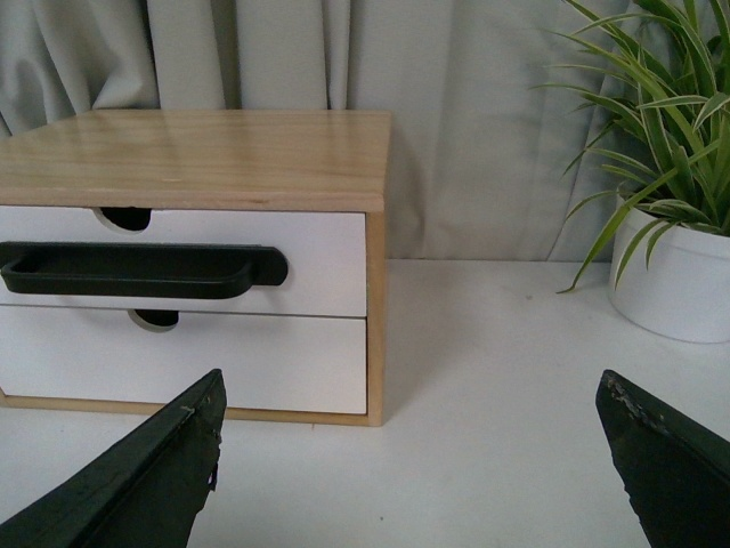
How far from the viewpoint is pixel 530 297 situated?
1.811 feet

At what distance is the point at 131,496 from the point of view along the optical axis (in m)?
0.067

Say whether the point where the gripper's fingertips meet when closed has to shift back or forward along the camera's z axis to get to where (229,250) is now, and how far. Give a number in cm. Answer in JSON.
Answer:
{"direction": "forward", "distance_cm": 19.4}

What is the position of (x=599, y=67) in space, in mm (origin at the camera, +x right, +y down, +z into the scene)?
(247, -223, 475)

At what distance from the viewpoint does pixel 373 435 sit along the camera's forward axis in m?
0.376

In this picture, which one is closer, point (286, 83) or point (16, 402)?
point (16, 402)

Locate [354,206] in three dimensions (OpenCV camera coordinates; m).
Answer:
(-0.007, -0.045, 0.280)

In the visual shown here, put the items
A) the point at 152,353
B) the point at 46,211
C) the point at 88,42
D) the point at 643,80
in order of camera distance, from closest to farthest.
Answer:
the point at 46,211
the point at 152,353
the point at 643,80
the point at 88,42

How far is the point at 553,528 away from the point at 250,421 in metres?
0.246

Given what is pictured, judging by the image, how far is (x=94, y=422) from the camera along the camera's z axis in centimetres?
38.6

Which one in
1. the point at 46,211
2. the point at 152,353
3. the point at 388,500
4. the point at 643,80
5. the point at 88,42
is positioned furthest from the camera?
the point at 88,42

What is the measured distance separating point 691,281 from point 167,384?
496 mm

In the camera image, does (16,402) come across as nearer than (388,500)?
No

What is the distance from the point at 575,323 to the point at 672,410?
0.461 metres

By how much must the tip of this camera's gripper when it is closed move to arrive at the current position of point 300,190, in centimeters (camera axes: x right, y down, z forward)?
(-4.8, -7.8, 18.3)

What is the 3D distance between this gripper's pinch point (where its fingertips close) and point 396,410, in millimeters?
313

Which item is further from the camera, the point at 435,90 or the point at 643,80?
the point at 435,90

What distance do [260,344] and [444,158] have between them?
13.24 inches

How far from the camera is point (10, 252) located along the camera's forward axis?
30.6 cm

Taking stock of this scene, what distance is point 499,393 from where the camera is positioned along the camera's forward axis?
41.8 cm

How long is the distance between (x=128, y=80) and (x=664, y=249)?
1.953 feet

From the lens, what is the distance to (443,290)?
1.857 feet

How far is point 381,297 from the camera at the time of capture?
31.1 centimetres

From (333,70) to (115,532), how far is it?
498 mm

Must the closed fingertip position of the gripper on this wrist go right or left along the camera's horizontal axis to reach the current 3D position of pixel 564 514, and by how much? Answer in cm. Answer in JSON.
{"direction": "right", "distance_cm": 13.2}

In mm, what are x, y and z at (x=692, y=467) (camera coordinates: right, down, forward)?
(54, 31, 74)

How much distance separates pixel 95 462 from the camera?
70 millimetres
